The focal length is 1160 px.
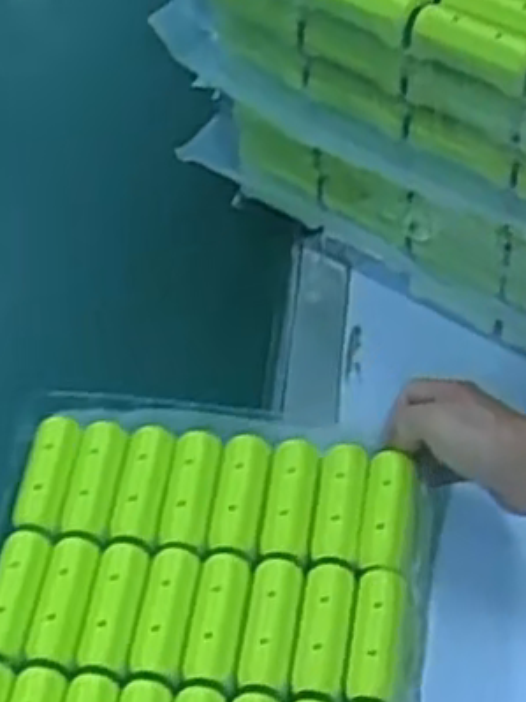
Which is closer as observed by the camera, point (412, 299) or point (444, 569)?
point (444, 569)

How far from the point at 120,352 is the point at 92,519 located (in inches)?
26.33

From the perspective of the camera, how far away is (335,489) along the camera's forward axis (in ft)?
2.381

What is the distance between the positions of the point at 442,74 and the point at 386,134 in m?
0.083

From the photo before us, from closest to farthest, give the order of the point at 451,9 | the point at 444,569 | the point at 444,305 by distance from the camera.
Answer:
the point at 451,9
the point at 444,569
the point at 444,305

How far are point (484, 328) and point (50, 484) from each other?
347 mm

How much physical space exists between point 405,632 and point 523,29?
1.203 ft

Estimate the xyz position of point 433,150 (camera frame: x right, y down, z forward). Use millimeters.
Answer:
(112, -132, 750)

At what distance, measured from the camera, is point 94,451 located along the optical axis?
0.752 metres

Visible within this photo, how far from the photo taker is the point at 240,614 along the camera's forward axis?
696mm

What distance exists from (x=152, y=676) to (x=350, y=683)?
11.6 cm

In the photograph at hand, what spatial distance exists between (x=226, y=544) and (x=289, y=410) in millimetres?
218

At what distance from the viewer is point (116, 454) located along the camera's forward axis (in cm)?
75.2

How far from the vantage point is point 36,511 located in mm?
748

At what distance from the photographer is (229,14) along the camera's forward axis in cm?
77.9

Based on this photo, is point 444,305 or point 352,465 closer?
point 352,465

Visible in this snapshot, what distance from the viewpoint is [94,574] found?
0.719m

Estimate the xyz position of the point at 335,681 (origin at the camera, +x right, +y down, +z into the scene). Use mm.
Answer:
(42, 190, 669)

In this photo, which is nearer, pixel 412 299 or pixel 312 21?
pixel 312 21

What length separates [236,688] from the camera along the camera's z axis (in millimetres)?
676

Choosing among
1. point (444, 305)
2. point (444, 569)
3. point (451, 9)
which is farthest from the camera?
point (444, 305)

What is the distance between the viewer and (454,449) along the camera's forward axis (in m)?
0.696

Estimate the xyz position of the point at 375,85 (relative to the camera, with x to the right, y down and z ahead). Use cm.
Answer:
(7.3, -17.2, 74.0)
